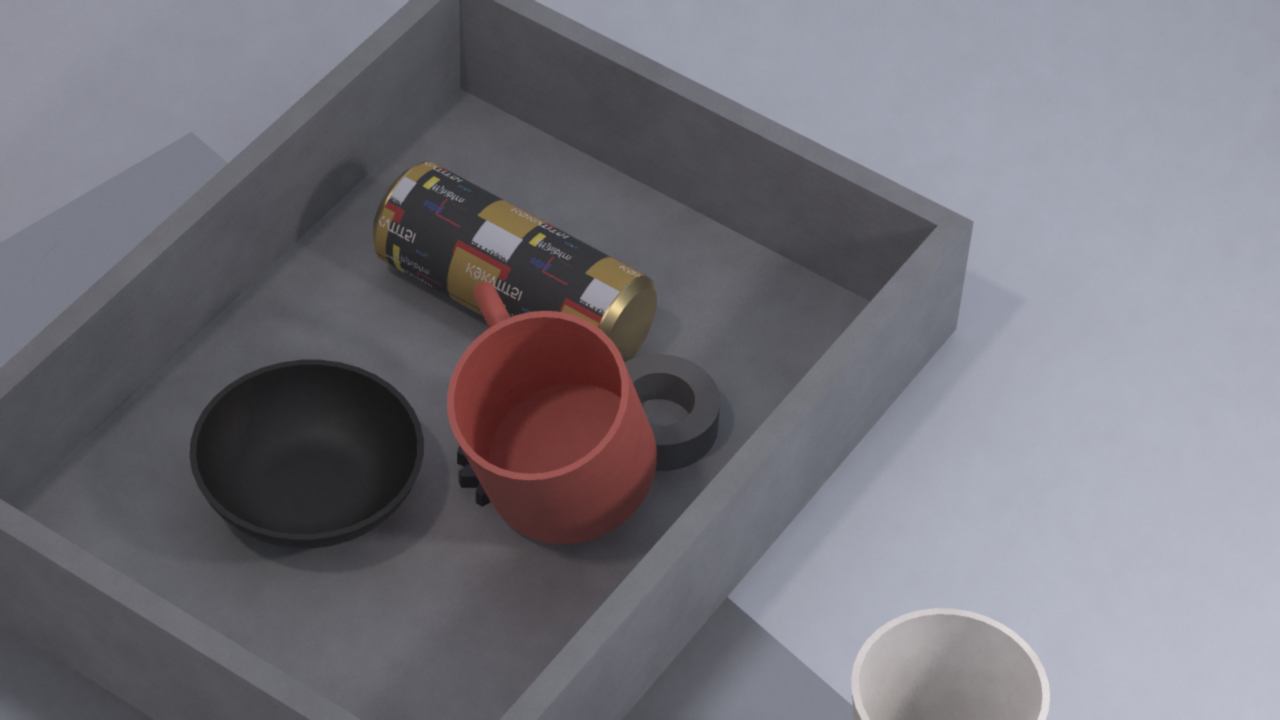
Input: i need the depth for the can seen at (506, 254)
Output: approximately 1.53 m
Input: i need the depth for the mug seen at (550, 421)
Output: approximately 1.49 m
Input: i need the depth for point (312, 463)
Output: approximately 1.50 m
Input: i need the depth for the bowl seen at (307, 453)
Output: approximately 1.51 m
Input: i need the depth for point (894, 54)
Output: approximately 1.71 m
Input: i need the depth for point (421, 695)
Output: approximately 1.42 m
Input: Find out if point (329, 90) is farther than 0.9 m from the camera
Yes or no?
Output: yes
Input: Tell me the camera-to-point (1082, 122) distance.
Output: approximately 1.68 m
